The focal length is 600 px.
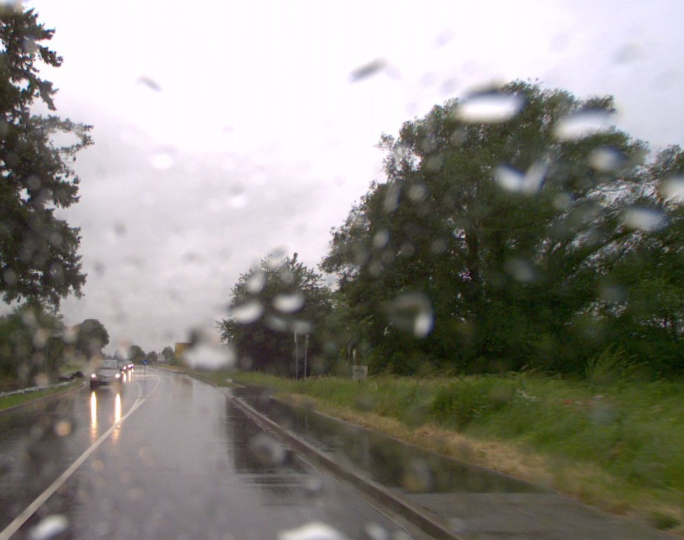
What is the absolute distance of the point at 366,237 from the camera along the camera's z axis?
39.1 meters

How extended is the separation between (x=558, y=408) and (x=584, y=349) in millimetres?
30887

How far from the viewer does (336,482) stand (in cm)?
751

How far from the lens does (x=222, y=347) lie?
65.0 meters

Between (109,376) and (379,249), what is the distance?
700 inches

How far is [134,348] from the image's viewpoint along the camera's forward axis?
2123 inches

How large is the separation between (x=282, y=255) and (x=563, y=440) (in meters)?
61.1

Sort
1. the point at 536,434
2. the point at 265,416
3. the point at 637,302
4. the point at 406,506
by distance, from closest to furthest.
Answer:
the point at 406,506
the point at 536,434
the point at 265,416
the point at 637,302

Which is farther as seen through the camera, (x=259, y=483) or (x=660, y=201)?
(x=660, y=201)

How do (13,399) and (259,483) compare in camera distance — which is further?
(13,399)

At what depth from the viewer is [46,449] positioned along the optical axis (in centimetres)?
2505

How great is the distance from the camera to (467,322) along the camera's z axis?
44774 millimetres

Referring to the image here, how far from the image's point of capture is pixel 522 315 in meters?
39.1

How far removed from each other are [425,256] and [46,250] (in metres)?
21.8

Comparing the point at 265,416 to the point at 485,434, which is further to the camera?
the point at 265,416

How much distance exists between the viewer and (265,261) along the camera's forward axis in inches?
2798

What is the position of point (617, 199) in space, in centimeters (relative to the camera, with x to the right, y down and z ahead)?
(1642, -398, 4500)

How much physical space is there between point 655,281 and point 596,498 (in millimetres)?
31598

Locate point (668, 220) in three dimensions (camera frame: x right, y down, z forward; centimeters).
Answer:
(1697, -225, 3963)

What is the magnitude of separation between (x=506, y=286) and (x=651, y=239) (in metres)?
7.31

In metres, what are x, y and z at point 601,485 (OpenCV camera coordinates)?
(2.60, 2.27, 6.98)

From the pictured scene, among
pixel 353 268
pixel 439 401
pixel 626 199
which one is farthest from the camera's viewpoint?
pixel 353 268

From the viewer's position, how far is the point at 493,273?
36274 millimetres
